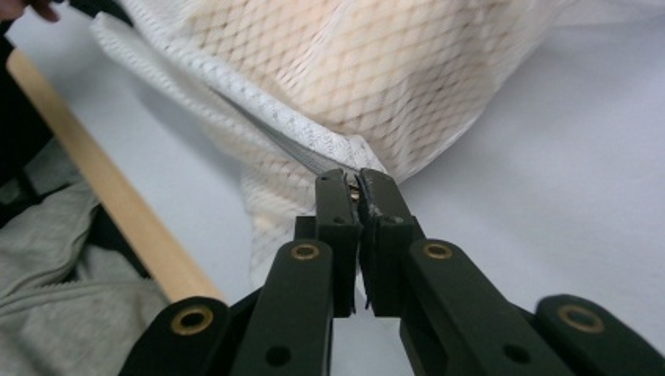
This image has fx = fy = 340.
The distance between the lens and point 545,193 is 0.181 meters.
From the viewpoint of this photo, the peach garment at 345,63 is 0.138 meters away.
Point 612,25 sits 0.196 meters from the camera.
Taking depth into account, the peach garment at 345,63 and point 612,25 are 0.173 meters apart.
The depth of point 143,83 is 0.316 meters.
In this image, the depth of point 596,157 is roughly 0.178 meters.
